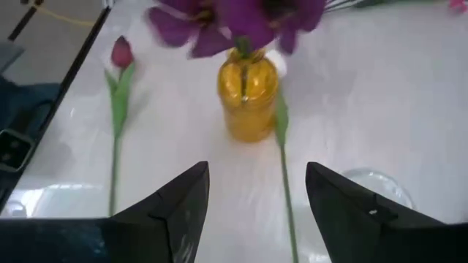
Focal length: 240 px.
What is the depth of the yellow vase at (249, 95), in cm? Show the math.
True size ≈ 5.7 cm
Endpoints: (219, 95), (276, 95)
Size in the image = 276 − 219 = 57 px
Depth = focal length × true size ÷ size in the image = 240 × 5.7 ÷ 57 = 24.0 cm
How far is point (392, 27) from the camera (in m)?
0.384
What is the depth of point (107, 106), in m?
0.354
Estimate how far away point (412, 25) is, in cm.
38.2
